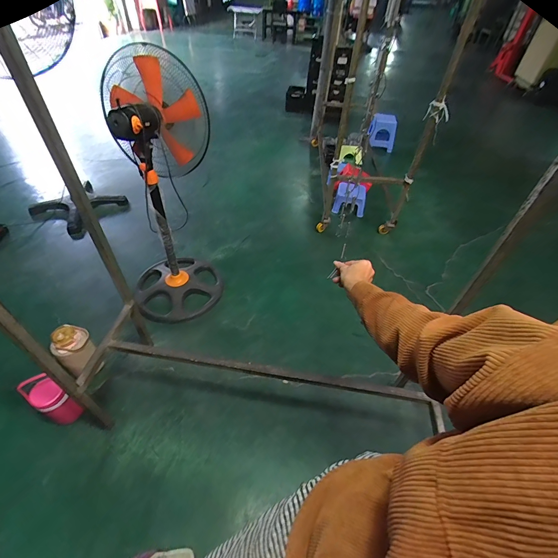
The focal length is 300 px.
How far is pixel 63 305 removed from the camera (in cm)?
160.7

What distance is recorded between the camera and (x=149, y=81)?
3.836 feet

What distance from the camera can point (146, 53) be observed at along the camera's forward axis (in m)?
1.120

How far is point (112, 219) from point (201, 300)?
1.159 m

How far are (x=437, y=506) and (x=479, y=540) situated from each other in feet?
0.087

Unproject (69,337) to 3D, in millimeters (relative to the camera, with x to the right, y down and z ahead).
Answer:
(-830, 232, 1203)

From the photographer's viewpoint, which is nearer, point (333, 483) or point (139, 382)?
point (333, 483)

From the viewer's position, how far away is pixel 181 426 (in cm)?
120.3

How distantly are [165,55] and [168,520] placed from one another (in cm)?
165.0

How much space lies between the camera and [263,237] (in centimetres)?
241.2

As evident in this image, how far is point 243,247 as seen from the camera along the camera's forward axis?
1.908 meters

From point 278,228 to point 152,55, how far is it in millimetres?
1337

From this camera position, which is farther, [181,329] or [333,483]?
[181,329]

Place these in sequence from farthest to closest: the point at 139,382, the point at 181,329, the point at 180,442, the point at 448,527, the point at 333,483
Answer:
the point at 181,329
the point at 139,382
the point at 180,442
the point at 333,483
the point at 448,527

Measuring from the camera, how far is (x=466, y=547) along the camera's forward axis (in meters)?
0.187

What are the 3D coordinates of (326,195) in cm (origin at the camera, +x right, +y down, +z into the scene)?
(33.8, -59.8, 217.8)

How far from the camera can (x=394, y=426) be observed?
1.268 metres

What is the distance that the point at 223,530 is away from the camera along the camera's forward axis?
1.009 metres

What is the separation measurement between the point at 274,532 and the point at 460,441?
1.241 ft

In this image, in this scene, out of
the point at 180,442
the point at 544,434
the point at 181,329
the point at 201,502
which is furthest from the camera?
the point at 181,329

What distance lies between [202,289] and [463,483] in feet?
5.180

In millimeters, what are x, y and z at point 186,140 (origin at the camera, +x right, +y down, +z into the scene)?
(-390, -584, 1289)

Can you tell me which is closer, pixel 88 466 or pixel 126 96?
pixel 88 466
